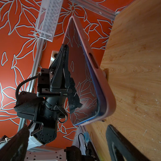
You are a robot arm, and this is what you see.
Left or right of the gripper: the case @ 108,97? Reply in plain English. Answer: Right, I think.
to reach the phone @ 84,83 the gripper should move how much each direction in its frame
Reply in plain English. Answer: That's 0.7 inches right, 1.4 inches up and 1.2 inches forward.
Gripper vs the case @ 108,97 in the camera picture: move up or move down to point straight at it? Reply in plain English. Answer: Up, toward the case @ 108,97.
